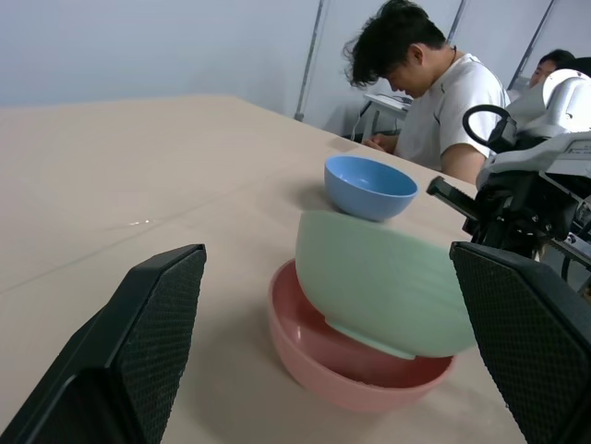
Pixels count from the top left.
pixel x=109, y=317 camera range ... 0.063 m
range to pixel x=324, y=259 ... 0.211 m
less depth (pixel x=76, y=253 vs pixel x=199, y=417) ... Pixel x=199, y=417
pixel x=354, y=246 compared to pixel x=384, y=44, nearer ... Pixel x=354, y=246
